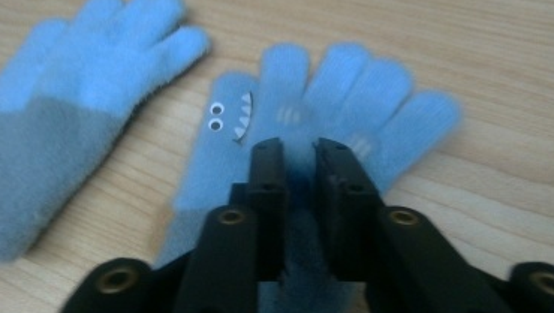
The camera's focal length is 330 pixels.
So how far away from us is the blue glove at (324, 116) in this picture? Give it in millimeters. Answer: I'd estimate 116 mm.
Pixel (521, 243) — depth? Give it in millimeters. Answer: The camera is 110 mm from pixel (521, 243).
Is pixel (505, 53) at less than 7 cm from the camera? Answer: no
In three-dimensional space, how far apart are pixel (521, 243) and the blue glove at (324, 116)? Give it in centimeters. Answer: They're about 8 cm apart.
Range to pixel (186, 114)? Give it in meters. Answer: Approximately 0.14 m.
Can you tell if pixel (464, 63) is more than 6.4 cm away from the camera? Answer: yes
